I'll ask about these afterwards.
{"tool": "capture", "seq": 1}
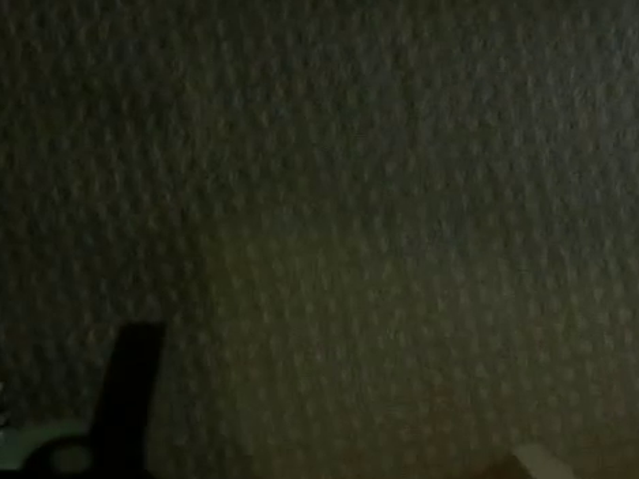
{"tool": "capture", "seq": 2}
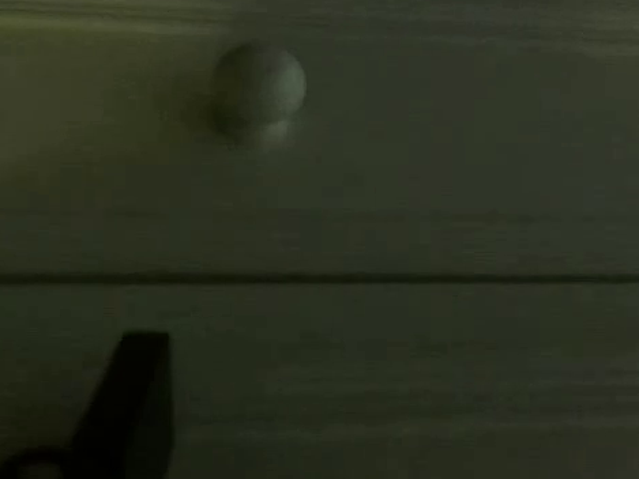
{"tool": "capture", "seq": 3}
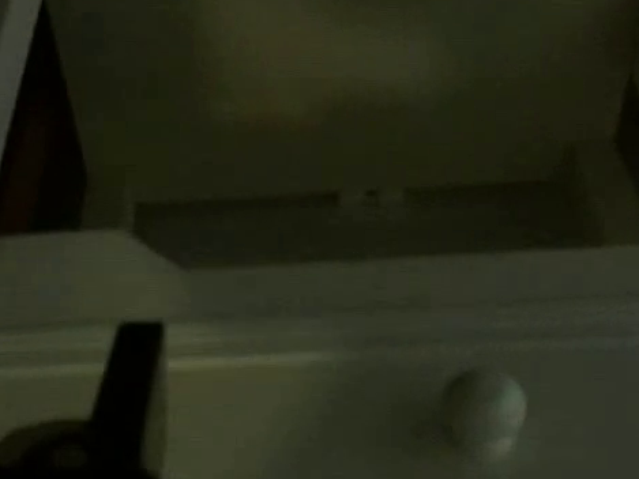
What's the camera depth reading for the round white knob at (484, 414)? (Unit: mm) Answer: 230
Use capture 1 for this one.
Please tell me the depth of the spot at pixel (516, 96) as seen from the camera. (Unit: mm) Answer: 845
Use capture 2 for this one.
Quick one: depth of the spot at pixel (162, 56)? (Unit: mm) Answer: 213
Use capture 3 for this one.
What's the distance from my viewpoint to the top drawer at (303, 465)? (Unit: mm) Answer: 238
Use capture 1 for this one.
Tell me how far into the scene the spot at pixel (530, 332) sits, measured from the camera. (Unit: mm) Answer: 862
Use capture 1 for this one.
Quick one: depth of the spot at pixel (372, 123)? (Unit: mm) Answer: 836
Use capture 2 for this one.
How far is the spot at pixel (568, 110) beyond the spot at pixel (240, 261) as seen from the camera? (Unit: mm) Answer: 44
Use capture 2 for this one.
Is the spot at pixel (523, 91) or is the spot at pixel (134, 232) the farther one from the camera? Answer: spot at pixel (523, 91)
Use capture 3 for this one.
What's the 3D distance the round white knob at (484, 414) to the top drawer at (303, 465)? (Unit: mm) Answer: 44
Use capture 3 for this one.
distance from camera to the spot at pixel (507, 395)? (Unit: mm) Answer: 230
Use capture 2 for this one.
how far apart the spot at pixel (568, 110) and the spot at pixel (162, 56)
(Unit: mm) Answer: 92
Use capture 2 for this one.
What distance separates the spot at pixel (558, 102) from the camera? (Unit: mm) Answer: 231
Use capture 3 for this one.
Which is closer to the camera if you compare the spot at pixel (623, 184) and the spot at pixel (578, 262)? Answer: spot at pixel (578, 262)
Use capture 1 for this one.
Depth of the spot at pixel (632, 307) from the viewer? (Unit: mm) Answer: 868
